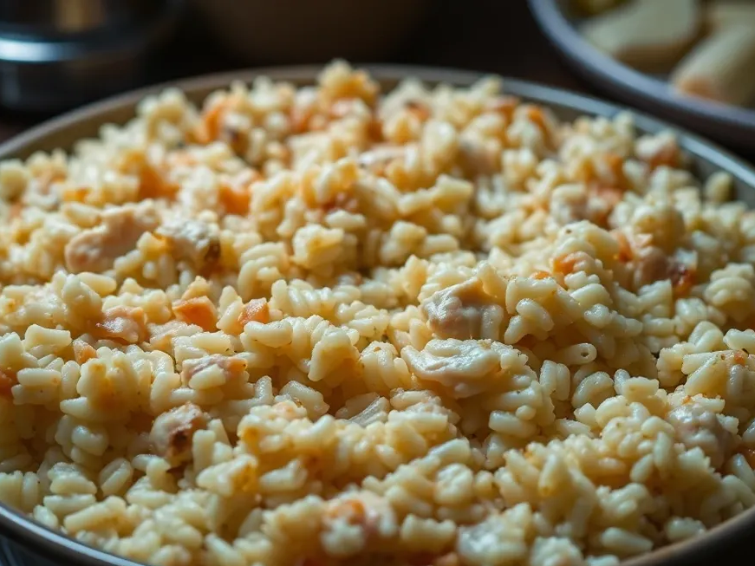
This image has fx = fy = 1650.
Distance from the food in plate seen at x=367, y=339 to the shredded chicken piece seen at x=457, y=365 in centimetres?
2.9 centimetres.

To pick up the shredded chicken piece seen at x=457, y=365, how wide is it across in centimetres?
1.3 centimetres.

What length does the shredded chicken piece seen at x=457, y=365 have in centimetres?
2.2 centimetres.

